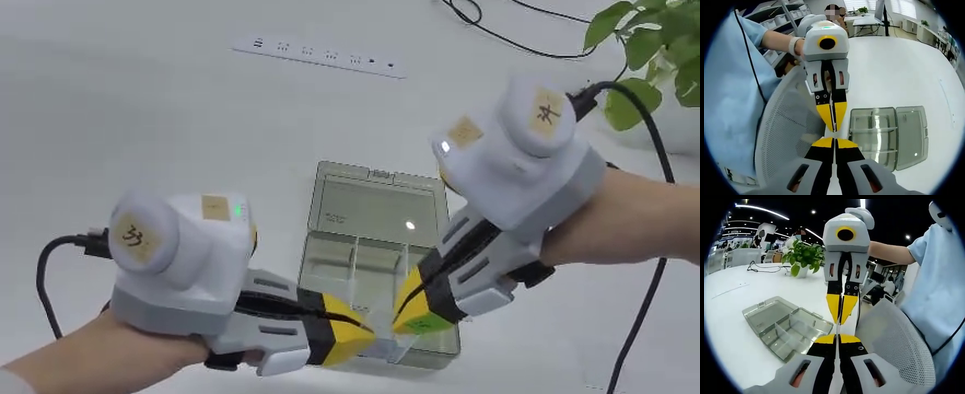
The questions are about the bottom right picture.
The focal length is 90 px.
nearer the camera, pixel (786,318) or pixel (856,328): Pixel (786,318)
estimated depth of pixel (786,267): 84.5 centimeters
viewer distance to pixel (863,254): 13.4 centimeters
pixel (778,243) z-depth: 319.7 centimeters
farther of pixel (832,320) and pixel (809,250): Pixel (809,250)
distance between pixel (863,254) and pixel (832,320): 25.4 centimeters
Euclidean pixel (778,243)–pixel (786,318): 516.8 centimeters
